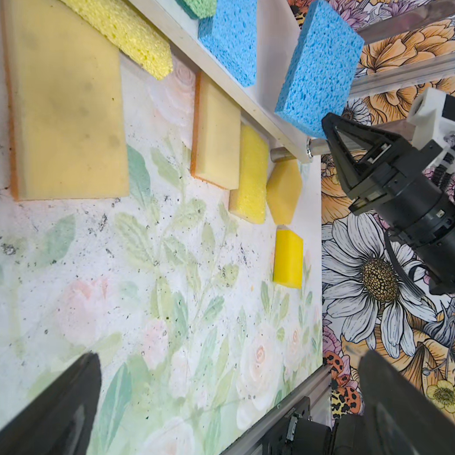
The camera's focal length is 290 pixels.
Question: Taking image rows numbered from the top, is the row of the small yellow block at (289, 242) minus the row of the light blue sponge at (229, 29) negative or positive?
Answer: Positive

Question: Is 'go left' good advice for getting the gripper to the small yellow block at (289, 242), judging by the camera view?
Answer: No

